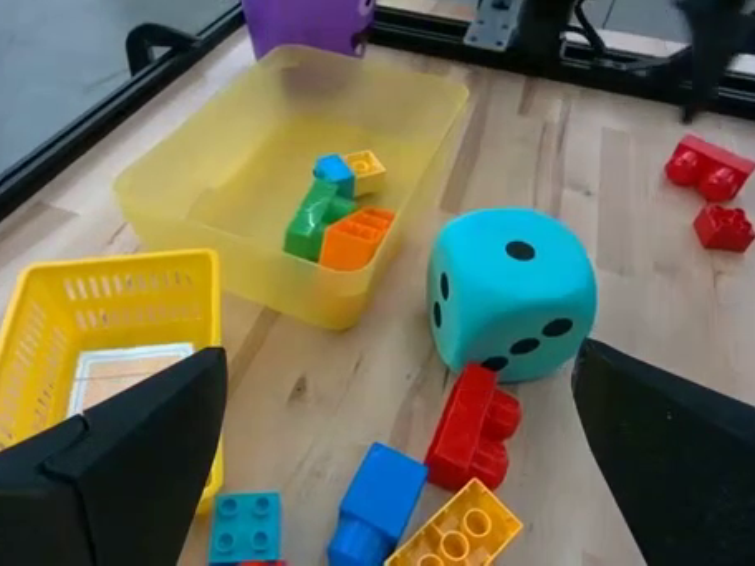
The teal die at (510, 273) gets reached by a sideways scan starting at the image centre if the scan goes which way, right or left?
Right.

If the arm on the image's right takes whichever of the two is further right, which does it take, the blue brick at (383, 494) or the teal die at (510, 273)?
The teal die.

